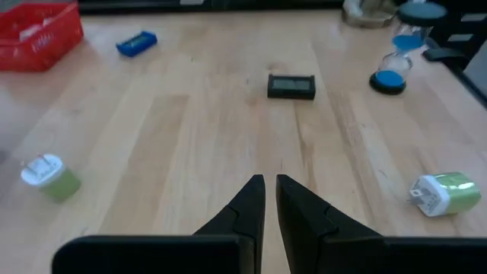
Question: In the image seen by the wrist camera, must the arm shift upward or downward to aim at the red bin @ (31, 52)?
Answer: up

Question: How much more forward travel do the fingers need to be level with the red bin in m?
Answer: 0.291

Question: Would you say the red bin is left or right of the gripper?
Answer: left

